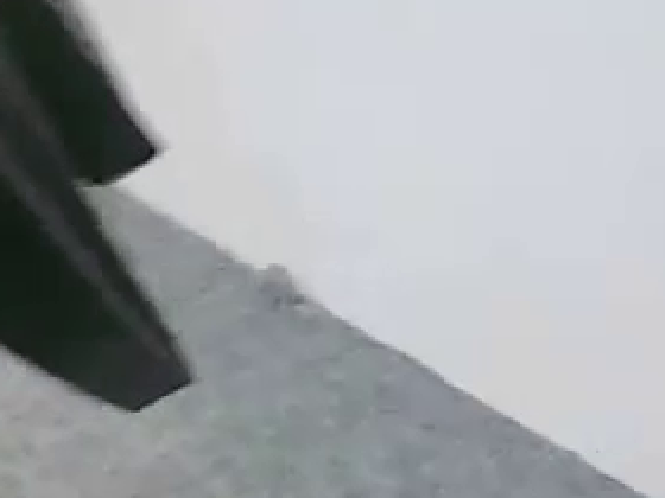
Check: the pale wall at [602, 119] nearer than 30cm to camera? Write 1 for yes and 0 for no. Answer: 0
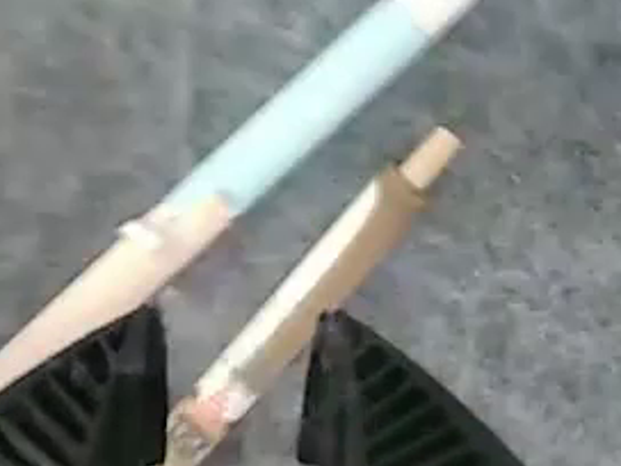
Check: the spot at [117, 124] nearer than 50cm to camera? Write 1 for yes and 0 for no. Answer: 1
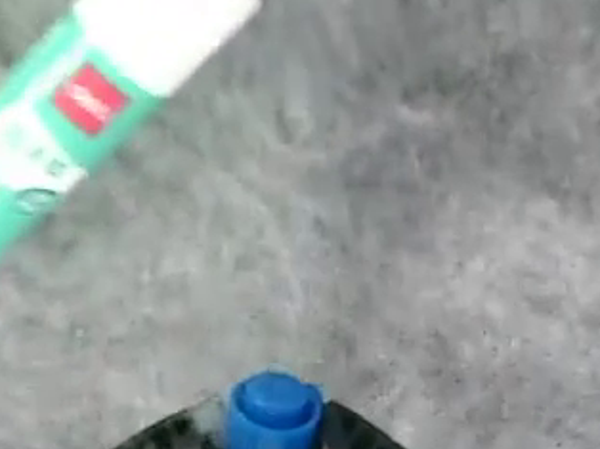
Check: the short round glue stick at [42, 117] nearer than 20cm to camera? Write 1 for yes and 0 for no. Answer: 1
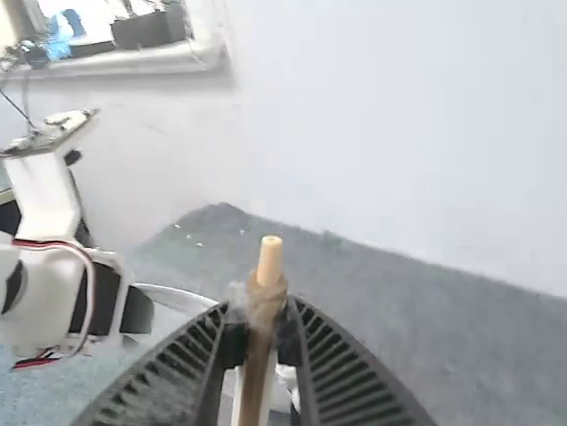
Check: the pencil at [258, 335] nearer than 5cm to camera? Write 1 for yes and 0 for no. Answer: 0
